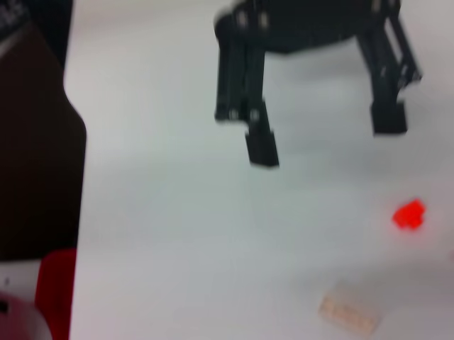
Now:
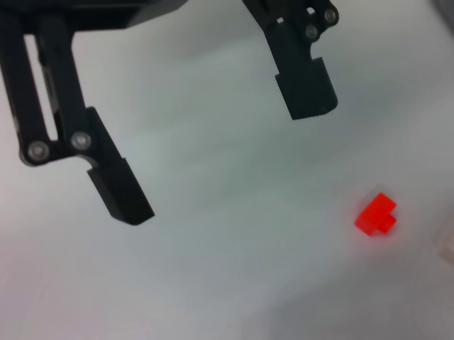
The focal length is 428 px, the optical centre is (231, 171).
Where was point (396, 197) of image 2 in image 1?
[428, 204]
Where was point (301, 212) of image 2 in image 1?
[353, 201]
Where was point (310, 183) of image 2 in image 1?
[365, 182]
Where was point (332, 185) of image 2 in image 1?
[381, 188]
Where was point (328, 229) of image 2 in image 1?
[370, 217]
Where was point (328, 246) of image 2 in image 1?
[367, 228]
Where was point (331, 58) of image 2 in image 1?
[404, 96]
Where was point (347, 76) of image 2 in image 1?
[414, 112]
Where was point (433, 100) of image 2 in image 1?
out of view
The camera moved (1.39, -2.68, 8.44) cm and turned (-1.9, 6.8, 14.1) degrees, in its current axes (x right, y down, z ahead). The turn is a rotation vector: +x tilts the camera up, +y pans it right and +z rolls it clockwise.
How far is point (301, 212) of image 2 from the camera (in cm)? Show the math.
Match in image 1: (353, 201)
Lens distortion: small
Without the rotation = (353, 201) rotated by (1.9, -6.8, -14.1) degrees = (302, 163)
Disparity in y = 163 - 212 = -49 px
Pixels from centre = 163 - 171 = -8 px
Depth = (focal length * move down - pixels from centre * move ahead) / disparity = (428 * (-2.68) - (-8) * 8.44) / (-49) = (-1147.04 - (-67.52)) / (-49) = -1079.52 / (-49) = 22.0 cm
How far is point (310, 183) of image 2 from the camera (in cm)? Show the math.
Match in image 1: (365, 182)
Lens distortion: small
Without the rotation = (365, 182) rotated by (1.9, -6.8, -14.1) degrees = (309, 142)
Disparity in y = 142 - 183 = -41 px
Pixels from centre = 142 - 171 = -29 px
Depth = (focal length * move down - pixels from centre * move ahead) / disparity = (428 * (-2.68) - (-29) * 8.44) / (-41) = (-1147.04 - (-244.76)) / (-41) = -902.28 / (-41) = 22.0 cm
